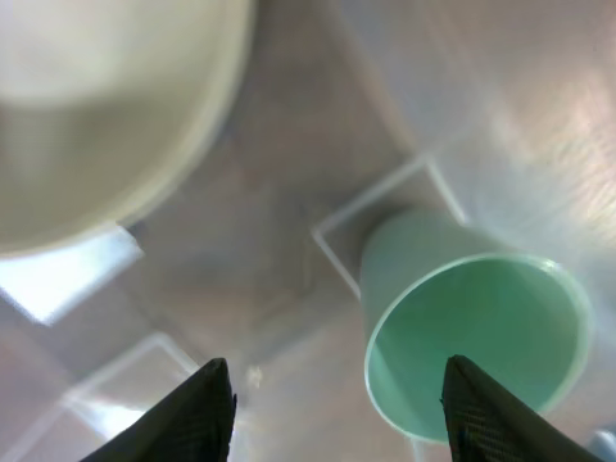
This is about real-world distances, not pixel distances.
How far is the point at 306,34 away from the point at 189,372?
196 mm

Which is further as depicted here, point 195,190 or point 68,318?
point 68,318

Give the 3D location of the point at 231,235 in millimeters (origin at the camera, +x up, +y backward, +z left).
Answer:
(-2, -223, 40)

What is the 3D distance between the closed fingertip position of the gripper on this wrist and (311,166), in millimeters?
135

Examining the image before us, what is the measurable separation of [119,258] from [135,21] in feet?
0.378

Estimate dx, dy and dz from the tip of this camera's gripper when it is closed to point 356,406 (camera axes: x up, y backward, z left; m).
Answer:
(-0.076, -0.165, -0.024)

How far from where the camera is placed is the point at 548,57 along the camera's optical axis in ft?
0.642

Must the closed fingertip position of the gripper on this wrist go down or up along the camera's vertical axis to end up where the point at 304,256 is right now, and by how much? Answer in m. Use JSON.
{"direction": "up", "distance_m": 0.020}

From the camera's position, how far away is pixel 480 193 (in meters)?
0.217

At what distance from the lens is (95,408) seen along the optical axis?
25.7cm

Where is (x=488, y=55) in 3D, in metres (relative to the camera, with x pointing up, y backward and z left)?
(0.085, -0.196, -0.088)

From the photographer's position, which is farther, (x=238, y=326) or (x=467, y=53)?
(x=238, y=326)

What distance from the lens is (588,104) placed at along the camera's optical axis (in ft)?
0.666

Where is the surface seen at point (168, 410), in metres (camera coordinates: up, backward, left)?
(-0.030, -0.071, 0.023)

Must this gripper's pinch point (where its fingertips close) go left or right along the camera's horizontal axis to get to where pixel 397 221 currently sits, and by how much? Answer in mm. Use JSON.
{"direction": "right", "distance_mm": 41}

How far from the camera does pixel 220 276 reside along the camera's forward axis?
0.756ft

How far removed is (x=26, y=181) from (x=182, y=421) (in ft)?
0.533

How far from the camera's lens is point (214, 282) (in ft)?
0.761

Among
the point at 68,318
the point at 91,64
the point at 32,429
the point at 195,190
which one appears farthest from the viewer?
the point at 32,429

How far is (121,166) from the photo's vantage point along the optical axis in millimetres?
171

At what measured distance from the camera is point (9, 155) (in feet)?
0.632

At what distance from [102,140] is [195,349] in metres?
0.124

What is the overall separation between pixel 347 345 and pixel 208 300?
0.084m

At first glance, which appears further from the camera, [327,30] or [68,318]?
[68,318]

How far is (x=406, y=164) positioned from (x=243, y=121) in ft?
0.277

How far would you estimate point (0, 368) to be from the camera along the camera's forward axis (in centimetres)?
24.7

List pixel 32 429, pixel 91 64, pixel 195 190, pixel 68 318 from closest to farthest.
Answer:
pixel 91 64, pixel 195 190, pixel 68 318, pixel 32 429
